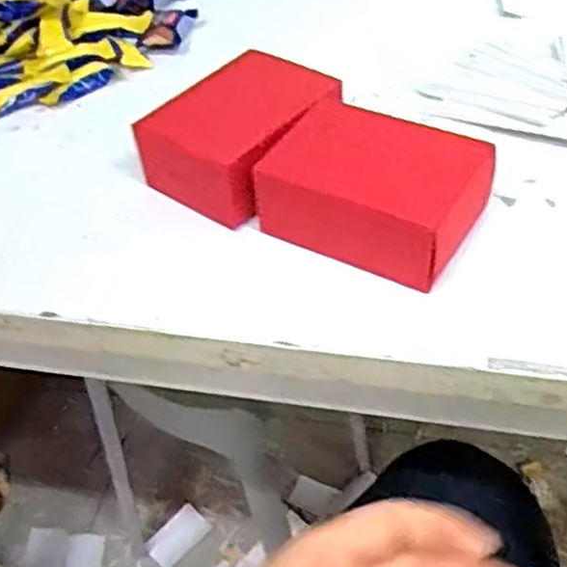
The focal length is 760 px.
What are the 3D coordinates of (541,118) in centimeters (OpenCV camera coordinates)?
(16.0, -10.2, 47.8)

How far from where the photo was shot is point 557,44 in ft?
1.768

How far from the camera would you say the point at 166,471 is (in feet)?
3.573

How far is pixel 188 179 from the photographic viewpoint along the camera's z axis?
1.424 feet

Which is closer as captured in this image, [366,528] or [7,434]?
[366,528]

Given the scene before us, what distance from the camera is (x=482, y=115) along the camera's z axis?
0.492 metres

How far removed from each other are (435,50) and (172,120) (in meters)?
0.219

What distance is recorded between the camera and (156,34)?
59.2 cm

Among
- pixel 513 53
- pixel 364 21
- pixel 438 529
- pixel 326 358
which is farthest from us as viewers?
pixel 364 21

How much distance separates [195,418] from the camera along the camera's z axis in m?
1.094

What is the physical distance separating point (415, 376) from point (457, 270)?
69 mm

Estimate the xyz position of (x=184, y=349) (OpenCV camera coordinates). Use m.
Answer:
(-0.053, 0.035, 0.406)

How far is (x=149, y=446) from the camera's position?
1.061 m

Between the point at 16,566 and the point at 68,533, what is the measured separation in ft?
0.267

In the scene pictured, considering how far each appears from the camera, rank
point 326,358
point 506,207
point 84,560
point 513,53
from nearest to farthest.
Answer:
point 326,358 < point 506,207 < point 513,53 < point 84,560

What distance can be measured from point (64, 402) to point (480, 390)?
87.3cm

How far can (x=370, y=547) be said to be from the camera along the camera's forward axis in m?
0.275

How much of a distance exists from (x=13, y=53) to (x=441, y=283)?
38.0 cm

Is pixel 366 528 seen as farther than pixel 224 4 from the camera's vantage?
No

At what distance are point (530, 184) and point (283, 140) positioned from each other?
5.93 inches

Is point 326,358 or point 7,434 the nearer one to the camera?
point 326,358

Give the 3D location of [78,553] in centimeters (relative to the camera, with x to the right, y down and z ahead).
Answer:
(-29.1, 38.3, 106.2)

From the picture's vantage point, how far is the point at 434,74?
530 mm
